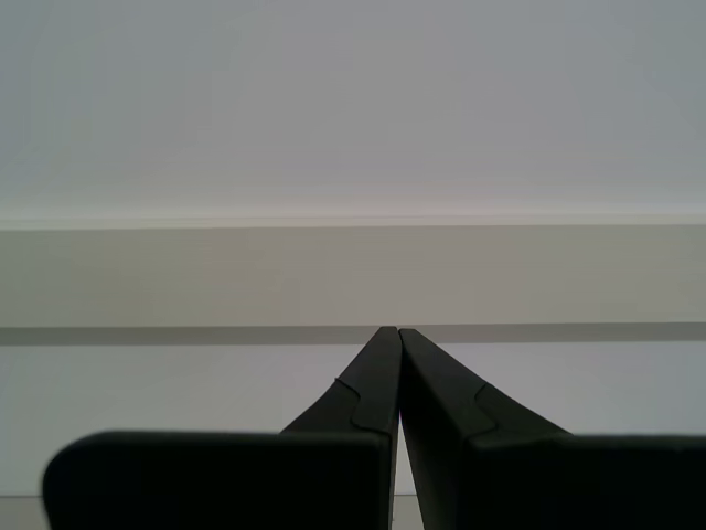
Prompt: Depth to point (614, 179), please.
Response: 16.2 in.

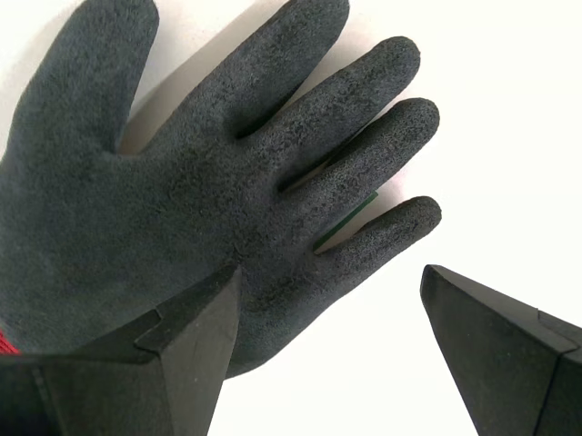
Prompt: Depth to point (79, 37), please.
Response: 4.5 in.

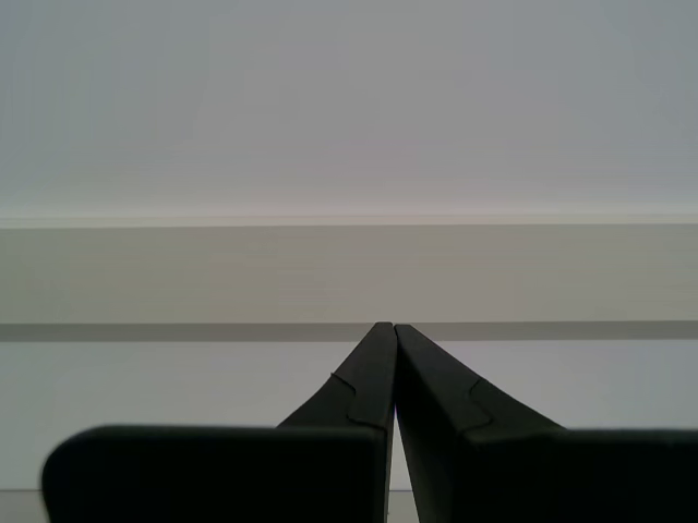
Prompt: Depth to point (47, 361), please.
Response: 19.5 in.

